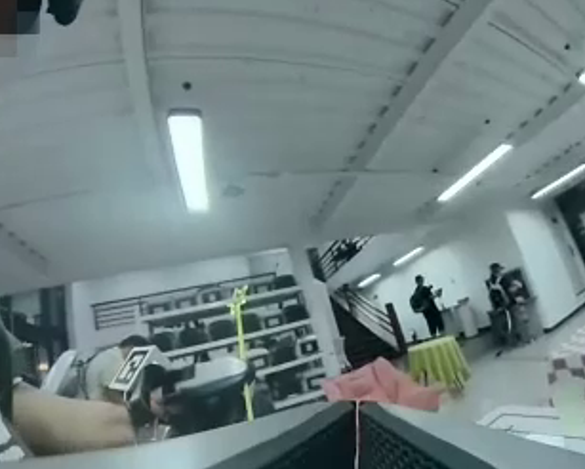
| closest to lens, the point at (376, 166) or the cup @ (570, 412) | The cup @ (570, 412) |
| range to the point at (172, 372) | 0.30 m |
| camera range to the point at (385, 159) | 3.18 m |
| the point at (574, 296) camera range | 3.74 m |
